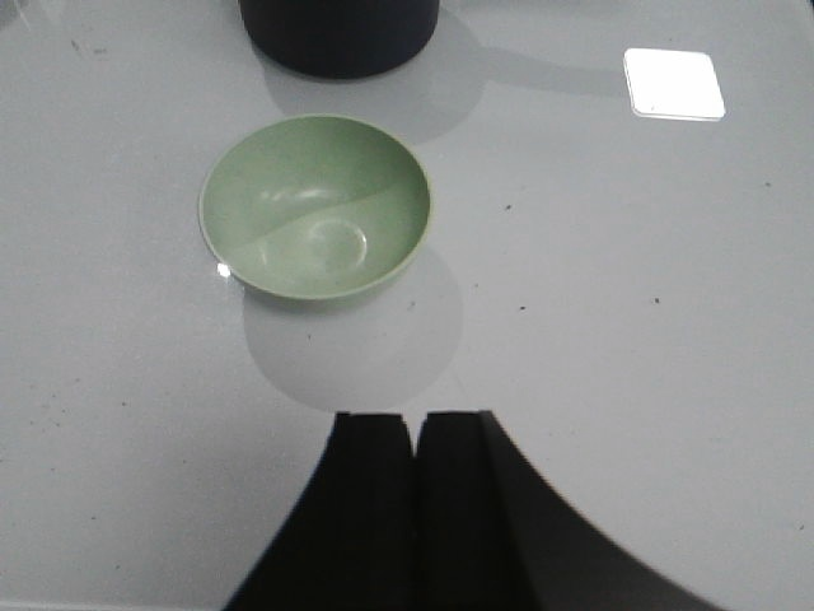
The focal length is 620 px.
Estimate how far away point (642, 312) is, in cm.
40.1
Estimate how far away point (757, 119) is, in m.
0.492
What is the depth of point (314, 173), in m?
0.433
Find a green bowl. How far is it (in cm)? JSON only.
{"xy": [314, 209], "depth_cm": 43.5}
